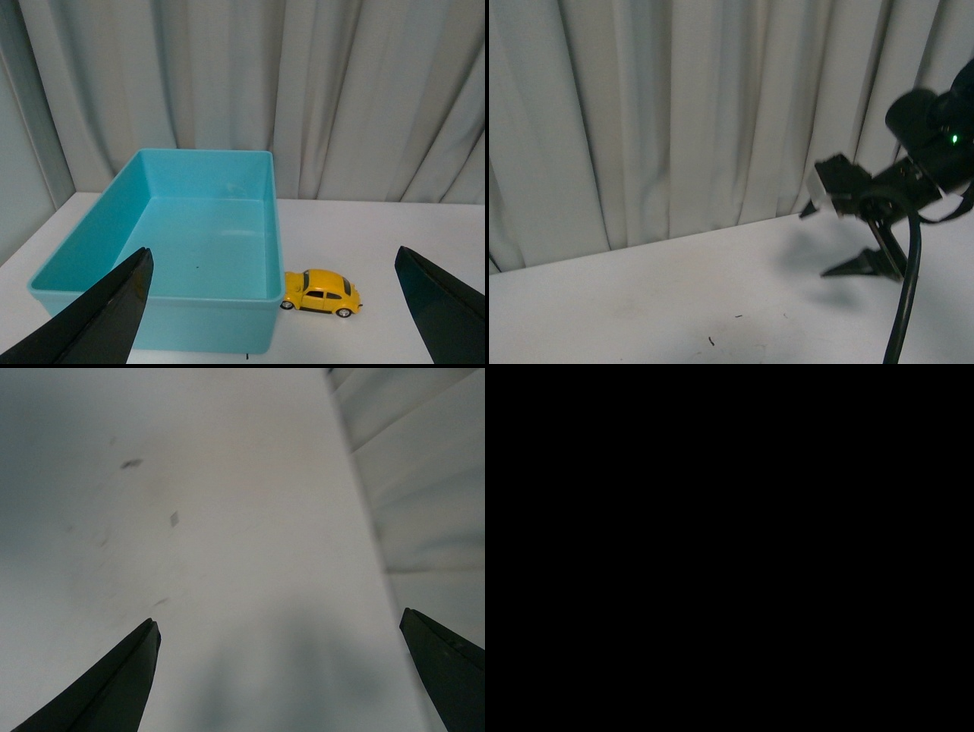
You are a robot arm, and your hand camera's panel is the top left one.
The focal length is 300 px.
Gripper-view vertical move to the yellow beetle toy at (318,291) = Down.
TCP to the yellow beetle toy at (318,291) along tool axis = 17 centimeters.
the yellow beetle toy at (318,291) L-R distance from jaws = Right: 8 centimeters.
